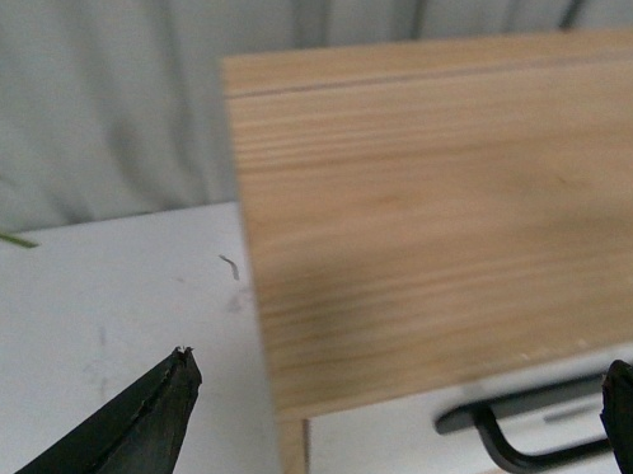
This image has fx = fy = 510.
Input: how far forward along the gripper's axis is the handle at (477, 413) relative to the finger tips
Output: The handle at (477, 413) is 0.090 metres ahead.
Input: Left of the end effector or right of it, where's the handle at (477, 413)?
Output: For the handle at (477, 413), it's right.
